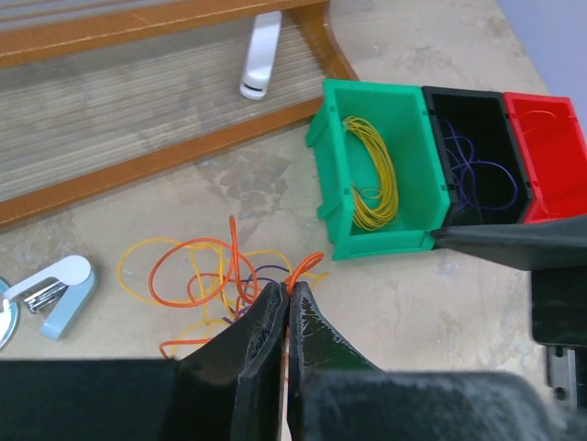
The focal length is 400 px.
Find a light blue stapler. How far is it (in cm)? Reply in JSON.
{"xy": [62, 284], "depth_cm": 32.7}
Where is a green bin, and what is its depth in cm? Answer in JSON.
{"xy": [389, 105], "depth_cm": 45.4}
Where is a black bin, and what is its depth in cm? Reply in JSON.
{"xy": [486, 176], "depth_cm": 50.5}
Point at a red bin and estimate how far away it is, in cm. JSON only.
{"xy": [568, 188], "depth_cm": 53.1}
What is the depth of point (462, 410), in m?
0.03
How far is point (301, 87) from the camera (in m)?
0.49
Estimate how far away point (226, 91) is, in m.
0.46
